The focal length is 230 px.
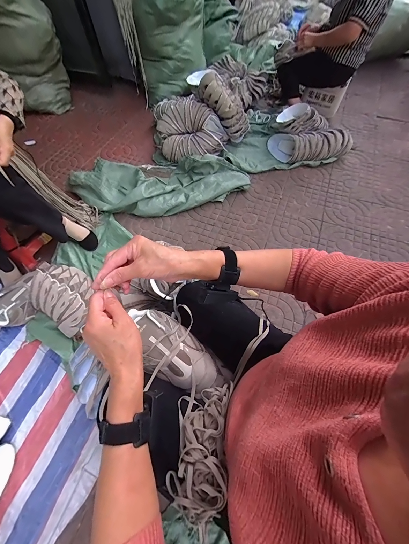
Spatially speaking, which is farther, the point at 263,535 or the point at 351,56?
the point at 351,56

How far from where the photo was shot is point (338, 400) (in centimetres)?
21.1

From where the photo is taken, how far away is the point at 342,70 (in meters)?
1.283

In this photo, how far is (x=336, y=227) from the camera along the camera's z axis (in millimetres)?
1178

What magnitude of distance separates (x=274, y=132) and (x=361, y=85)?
78.6 centimetres

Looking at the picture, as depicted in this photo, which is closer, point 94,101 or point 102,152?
point 102,152

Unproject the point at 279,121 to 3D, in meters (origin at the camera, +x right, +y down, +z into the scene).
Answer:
(0.468, -0.949, 1.417)

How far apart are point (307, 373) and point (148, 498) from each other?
0.764 ft

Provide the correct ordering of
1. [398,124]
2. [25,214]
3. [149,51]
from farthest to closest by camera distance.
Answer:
[398,124] > [149,51] > [25,214]

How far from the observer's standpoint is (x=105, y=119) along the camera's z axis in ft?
5.420

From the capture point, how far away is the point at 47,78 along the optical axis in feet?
4.904

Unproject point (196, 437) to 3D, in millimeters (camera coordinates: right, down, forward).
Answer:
(-15, 299, 407)

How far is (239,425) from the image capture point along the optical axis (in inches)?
14.13

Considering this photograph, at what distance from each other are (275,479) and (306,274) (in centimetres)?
25.9

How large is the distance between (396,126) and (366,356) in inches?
81.84

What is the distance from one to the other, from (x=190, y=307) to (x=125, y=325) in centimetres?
31.9

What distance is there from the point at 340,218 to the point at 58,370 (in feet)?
4.850

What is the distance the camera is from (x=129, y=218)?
1207 millimetres

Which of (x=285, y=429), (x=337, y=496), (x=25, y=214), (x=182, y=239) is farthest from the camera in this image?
(x=182, y=239)

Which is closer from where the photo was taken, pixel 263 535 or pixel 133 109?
pixel 263 535

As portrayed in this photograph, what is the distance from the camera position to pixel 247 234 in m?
1.175

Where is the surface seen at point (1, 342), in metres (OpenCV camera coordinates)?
(-0.772, 0.269, 0.858)

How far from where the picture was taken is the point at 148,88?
1614 millimetres
